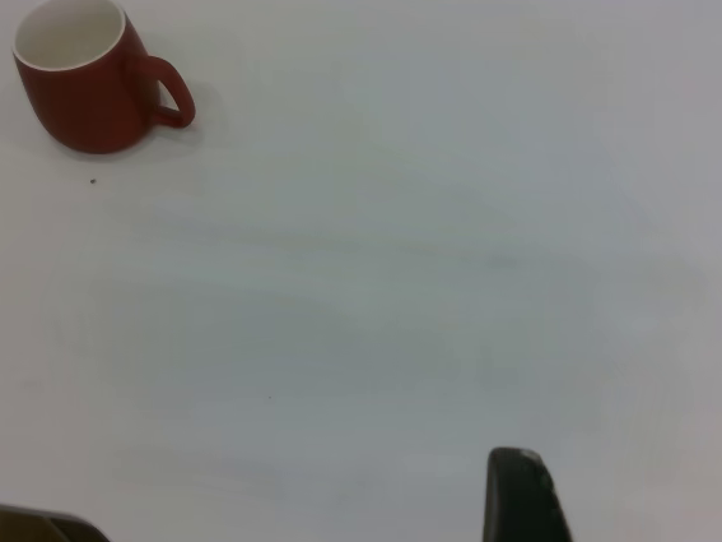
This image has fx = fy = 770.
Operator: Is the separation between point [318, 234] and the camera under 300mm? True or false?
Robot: false
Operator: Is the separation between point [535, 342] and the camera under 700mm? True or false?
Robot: true
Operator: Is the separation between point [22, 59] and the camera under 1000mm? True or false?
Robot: true
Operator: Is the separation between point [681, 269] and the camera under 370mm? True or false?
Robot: false
